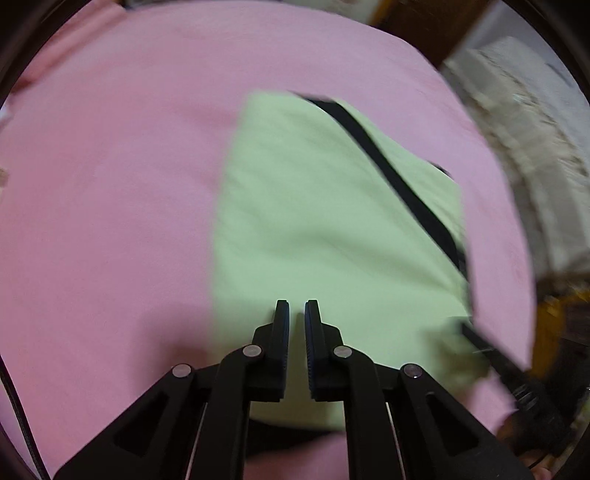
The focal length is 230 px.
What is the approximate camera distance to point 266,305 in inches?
6.73

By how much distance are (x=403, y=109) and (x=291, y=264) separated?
1.256 feet

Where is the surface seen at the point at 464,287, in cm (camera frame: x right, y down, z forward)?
(20.4, 4.5, 21.3)

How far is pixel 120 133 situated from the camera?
0.20m

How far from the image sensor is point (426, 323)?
185 millimetres

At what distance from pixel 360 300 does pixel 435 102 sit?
573mm

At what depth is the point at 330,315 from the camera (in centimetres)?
17.1

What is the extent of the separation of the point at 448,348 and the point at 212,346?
0.758 feet

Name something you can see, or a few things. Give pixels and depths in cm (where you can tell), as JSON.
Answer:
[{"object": "light green garment", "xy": [325, 229], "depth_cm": 19.3}, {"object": "pink sheet", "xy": [111, 203]}]

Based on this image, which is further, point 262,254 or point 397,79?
point 397,79

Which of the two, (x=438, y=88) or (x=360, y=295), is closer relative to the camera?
(x=360, y=295)

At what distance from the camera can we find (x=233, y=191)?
19.9cm

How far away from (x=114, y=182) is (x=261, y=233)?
0.564 ft

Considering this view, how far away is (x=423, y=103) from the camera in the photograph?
1.248 feet

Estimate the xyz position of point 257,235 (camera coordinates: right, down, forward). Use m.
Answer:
(-0.031, -0.013, 0.188)

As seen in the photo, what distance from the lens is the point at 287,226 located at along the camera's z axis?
0.19 meters

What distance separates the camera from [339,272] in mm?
189

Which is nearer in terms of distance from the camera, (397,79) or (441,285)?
(441,285)
